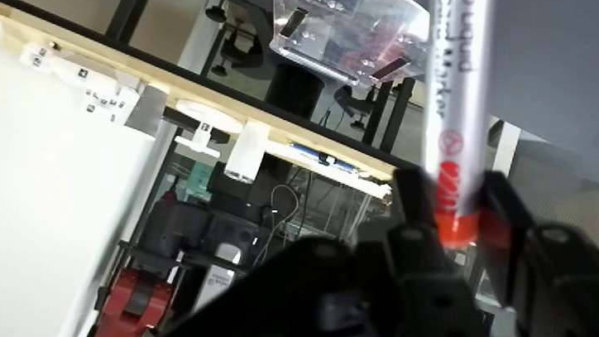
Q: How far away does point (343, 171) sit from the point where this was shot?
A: I'd say 74.7 in.
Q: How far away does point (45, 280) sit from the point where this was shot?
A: I'd say 80.6 in.
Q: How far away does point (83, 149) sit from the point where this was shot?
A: I'd say 81.1 in.
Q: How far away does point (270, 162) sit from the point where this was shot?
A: I'd say 95.9 in.
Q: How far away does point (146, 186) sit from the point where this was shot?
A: I'd say 101.6 in.
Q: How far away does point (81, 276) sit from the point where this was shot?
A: I'd say 81.3 in.
